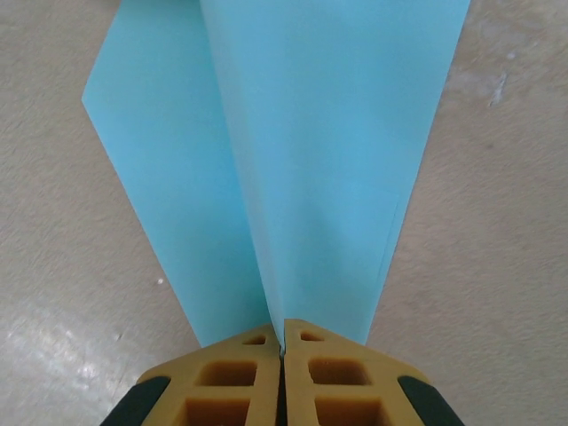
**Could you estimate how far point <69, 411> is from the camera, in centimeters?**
About 9.2 centimeters

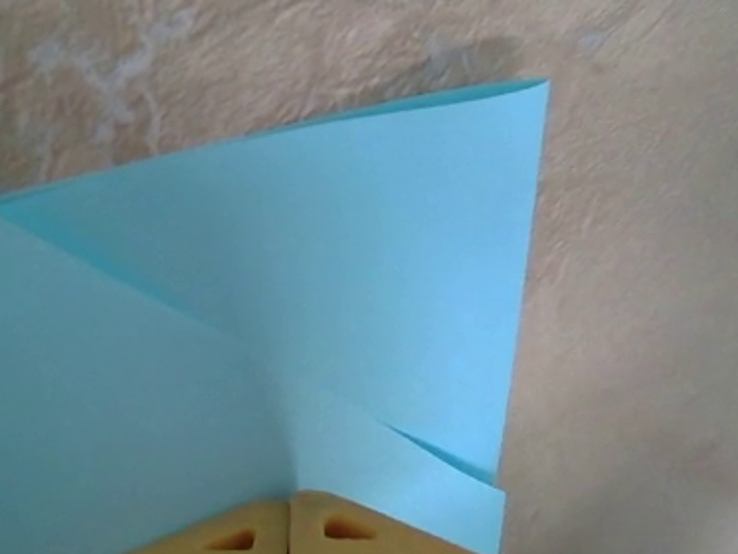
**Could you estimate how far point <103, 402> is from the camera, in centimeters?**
About 6.8 centimeters

